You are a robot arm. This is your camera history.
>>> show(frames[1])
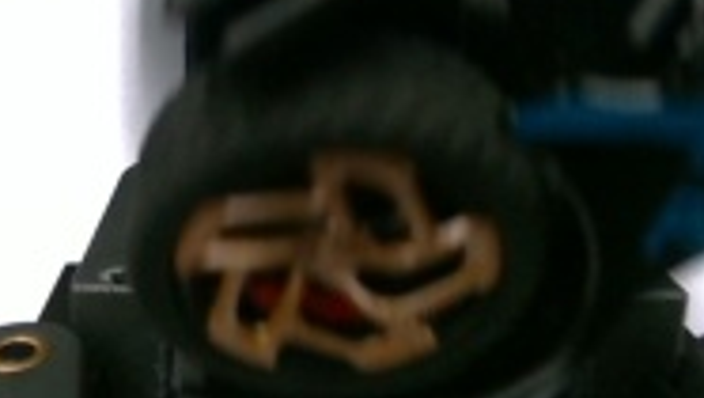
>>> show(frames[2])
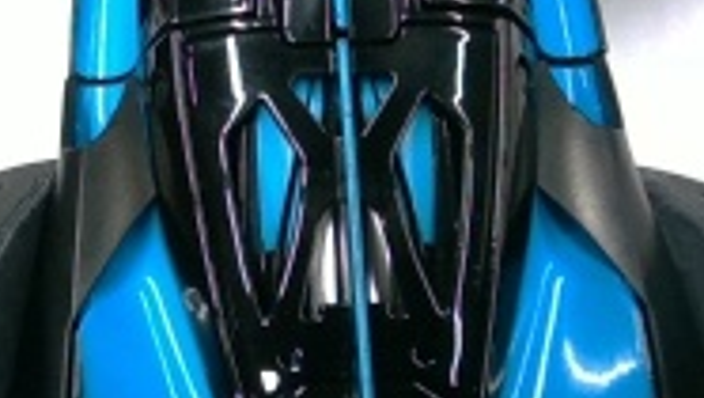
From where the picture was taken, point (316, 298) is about 74 mm away.
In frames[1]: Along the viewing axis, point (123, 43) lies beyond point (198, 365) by 152 mm.
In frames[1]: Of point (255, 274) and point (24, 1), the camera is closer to point (255, 274).
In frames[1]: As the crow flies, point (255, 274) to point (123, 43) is 174 mm.
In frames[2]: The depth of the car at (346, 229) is 75 mm.
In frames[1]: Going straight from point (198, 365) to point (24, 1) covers 192 mm.
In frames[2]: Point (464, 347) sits 75 mm from the camera.
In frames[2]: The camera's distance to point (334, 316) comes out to 74 mm.
